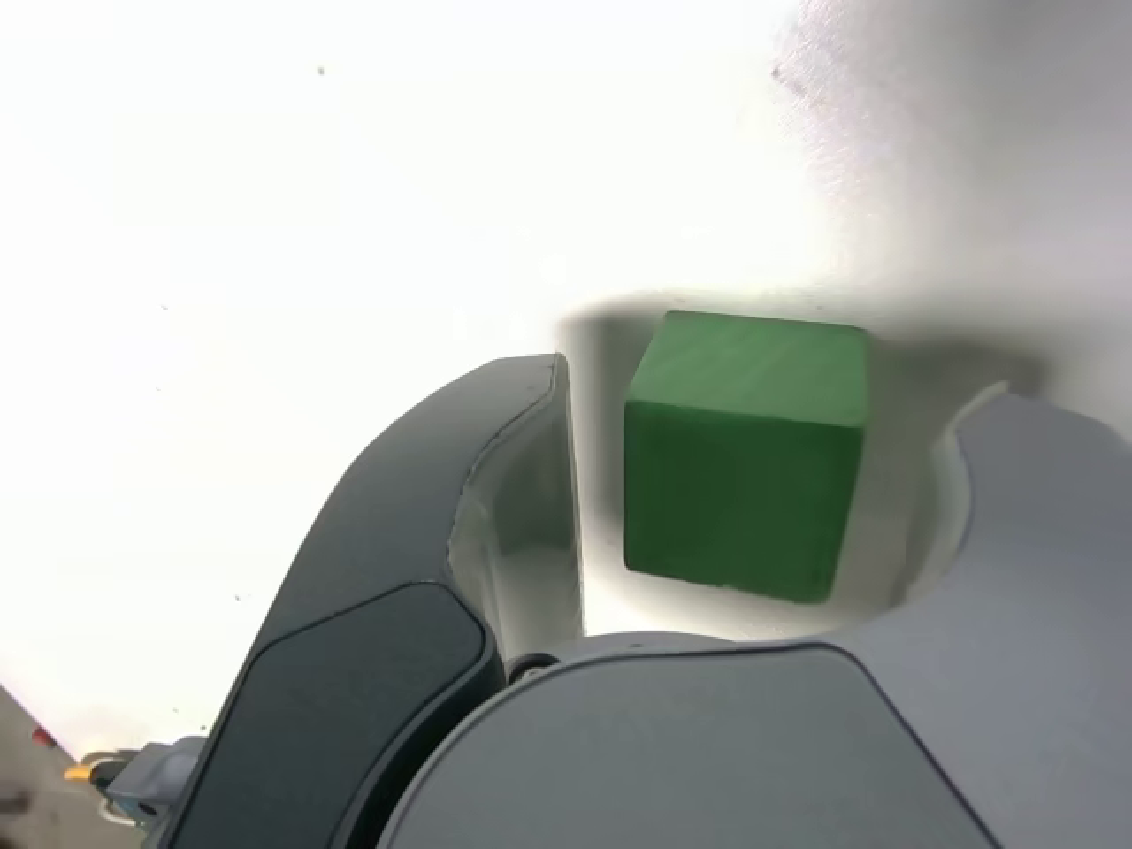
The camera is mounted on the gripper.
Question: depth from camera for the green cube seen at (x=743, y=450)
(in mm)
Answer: 115 millimetres

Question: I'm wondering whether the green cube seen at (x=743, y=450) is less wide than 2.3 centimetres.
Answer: no

